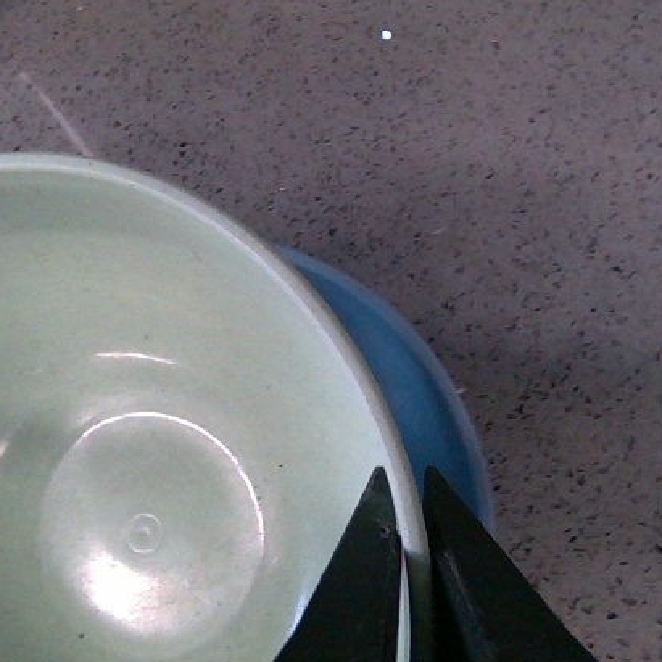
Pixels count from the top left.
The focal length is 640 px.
[request] For alignment with the green bowl at pixel (105, 434), is a left correction of the hand required? (Y/N)
[reply] Y
[request] Find the left/right offset of the blue bowl at pixel (435, 426) relative to the tips of the gripper.
[reply] To line the gripper up with the blue bowl at pixel (435, 426), it needs to move 0.017 m to the right.
[request] Along the approach direction, how far must the gripper still advance to reach the blue bowl at pixel (435, 426)?
[reply] Depth-wise, along the approach, the blue bowl at pixel (435, 426) lies in front of the fingers by 0.053 m.
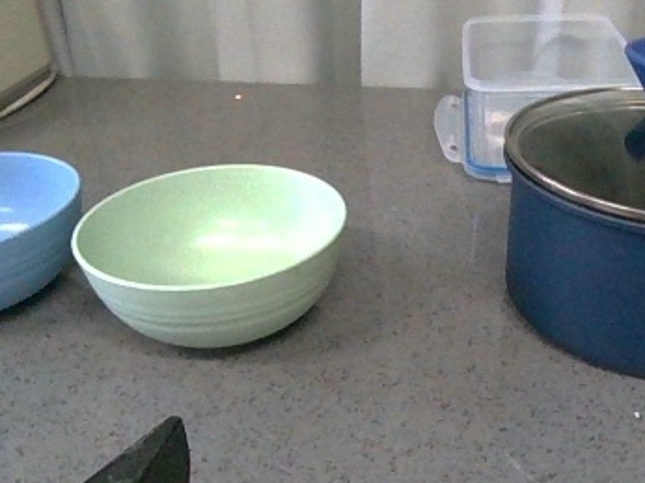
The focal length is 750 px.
[request] For alignment with the green bowl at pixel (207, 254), is a left correction of the hand required? (Y/N)
[reply] Y
[request] Along the approach direction, how far must the gripper still advance to reach the green bowl?
[reply] Depth-wise, along the approach, the green bowl lies in front of the fingers by 0.289 m.
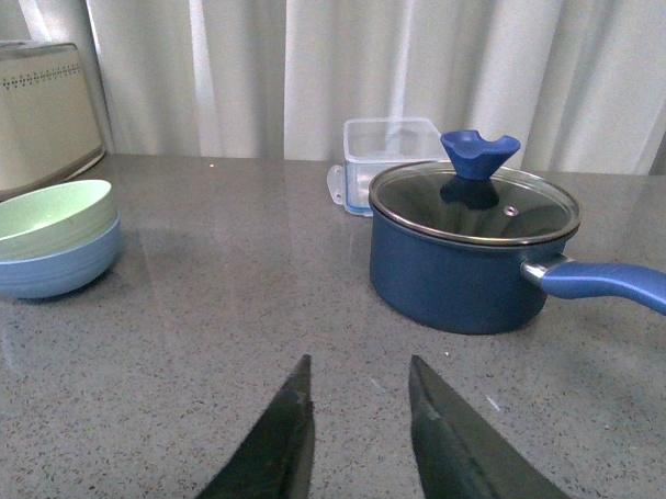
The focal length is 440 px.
[request] For alignment with the blue bowl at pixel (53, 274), is a left correction of the hand required? (Y/N)
[reply] Y
[request] Along the approach direction, how far must the gripper still advance to reach the blue bowl?
[reply] Depth-wise, along the approach, the blue bowl lies in front of the fingers by 0.217 m.
